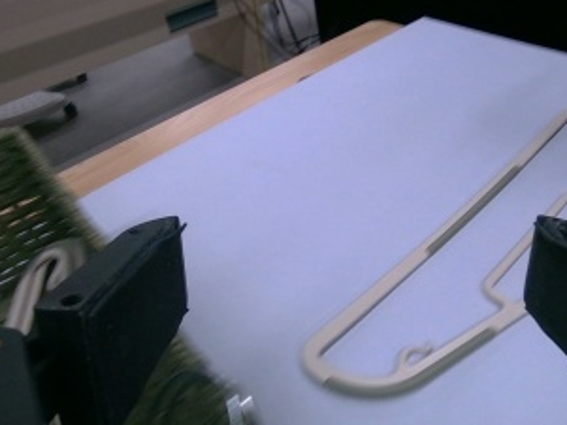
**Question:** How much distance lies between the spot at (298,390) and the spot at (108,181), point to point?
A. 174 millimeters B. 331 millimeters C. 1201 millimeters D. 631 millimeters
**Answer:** B

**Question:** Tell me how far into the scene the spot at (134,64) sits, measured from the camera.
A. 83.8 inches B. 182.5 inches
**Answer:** A

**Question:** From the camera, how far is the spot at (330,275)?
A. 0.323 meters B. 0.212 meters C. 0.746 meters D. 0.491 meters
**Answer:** A

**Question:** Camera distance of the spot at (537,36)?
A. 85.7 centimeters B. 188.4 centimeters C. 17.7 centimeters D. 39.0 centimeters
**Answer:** A

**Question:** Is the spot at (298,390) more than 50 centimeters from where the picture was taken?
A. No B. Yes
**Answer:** A

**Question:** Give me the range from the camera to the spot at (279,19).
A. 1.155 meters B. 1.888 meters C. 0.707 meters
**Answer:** B

